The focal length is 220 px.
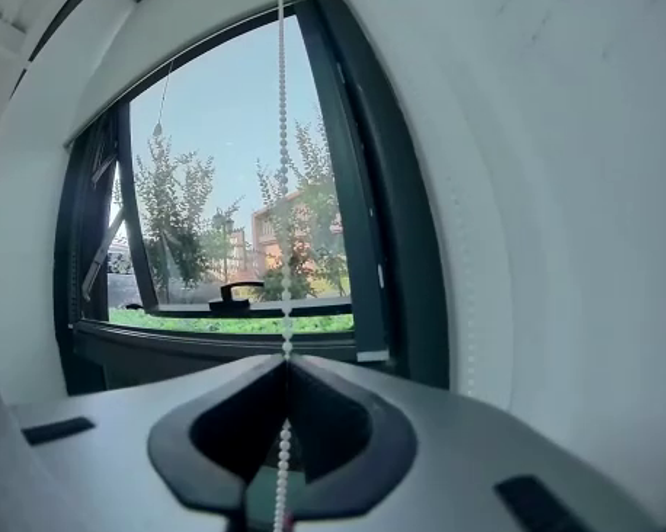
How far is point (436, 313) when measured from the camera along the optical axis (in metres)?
0.18

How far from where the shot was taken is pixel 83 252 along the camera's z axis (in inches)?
13.78

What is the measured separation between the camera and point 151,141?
45.9cm

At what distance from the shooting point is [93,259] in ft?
1.26

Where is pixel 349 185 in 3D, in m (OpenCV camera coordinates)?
(0.020, -0.088, 0.235)

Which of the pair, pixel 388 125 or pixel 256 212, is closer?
pixel 388 125

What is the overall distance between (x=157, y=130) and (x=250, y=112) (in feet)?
1.08

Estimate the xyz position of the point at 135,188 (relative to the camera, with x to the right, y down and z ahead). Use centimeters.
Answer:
(-60.8, -23.9, 48.6)

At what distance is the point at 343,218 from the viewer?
0.23 meters

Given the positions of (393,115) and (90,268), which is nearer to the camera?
(393,115)

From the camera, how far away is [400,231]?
193mm

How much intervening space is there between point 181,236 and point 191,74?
0.50m

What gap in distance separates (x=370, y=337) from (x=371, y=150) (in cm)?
19.7

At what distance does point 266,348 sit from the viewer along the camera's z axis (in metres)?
0.24

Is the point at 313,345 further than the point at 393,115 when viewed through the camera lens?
Yes

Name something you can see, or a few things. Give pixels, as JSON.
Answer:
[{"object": "beads", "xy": [281, 172]}]

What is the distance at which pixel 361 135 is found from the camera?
242 millimetres

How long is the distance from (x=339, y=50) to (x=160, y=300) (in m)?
0.75
